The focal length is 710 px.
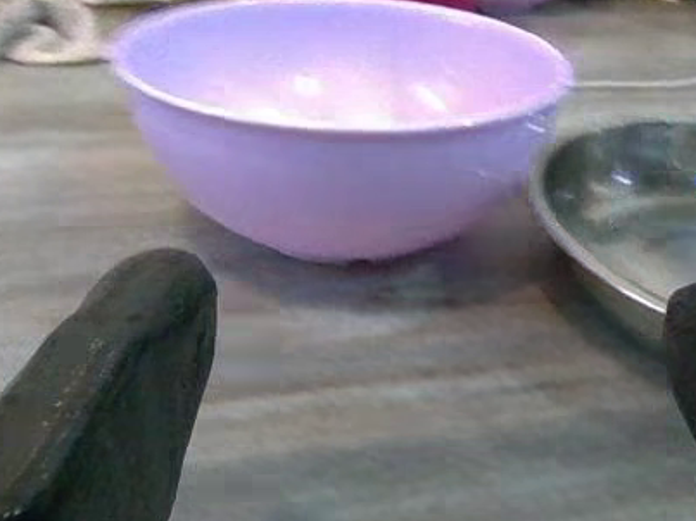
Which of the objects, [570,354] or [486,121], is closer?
[486,121]

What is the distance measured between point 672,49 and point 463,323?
0.373 metres

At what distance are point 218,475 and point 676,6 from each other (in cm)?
60.3

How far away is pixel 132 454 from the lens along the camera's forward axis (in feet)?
0.238

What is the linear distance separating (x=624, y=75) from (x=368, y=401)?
1.076ft

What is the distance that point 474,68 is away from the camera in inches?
10.20

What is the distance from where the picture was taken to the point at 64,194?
10.42 inches

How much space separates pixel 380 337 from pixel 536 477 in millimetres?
60

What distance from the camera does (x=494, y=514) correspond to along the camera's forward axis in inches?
5.83

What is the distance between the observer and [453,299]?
21.3cm

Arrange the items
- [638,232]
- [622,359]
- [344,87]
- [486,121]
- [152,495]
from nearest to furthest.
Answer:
1. [152,495]
2. [486,121]
3. [622,359]
4. [638,232]
5. [344,87]

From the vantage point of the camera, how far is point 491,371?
18.7 cm

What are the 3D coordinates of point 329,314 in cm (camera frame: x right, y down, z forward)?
(-0.6, 1.6, 20.6)

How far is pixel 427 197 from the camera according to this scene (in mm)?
182

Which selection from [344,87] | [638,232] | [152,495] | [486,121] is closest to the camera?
[152,495]

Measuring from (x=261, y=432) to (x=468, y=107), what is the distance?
0.487ft

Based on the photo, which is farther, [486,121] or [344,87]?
[344,87]

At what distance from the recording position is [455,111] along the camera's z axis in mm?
261

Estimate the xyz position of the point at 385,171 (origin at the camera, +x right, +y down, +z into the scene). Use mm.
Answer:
(9, -22, 171)

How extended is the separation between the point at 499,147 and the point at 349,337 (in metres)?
0.067

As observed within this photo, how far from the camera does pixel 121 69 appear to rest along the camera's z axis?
19.6 cm

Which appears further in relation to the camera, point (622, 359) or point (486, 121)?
point (622, 359)

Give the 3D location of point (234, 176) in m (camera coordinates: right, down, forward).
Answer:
(-0.030, -0.022, 0.183)
